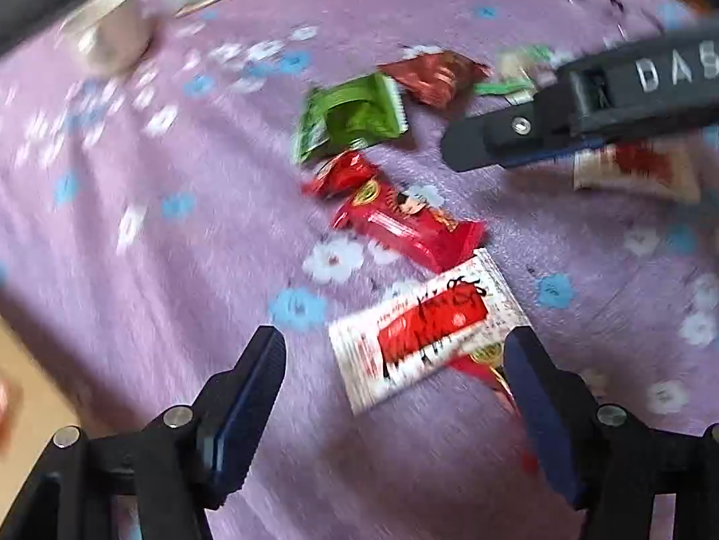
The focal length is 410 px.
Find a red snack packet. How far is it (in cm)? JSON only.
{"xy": [381, 212], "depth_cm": 19.1}
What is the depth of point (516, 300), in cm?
17.1
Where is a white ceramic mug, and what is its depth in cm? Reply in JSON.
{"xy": [108, 30], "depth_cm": 26.2}
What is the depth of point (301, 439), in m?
0.138
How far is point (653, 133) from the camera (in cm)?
9.5
